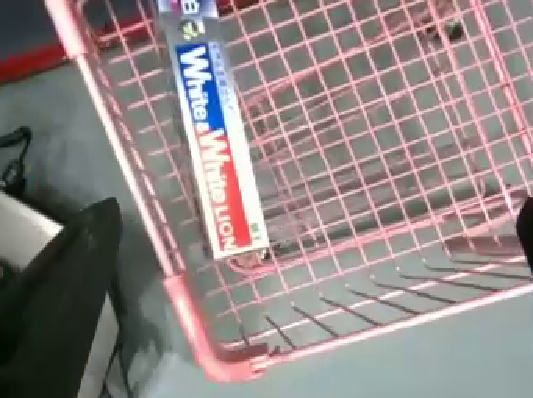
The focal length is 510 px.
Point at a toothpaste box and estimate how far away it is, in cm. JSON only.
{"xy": [183, 7], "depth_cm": 41.3}
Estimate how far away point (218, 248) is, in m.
0.401
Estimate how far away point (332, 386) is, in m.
1.064
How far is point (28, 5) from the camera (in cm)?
93.2
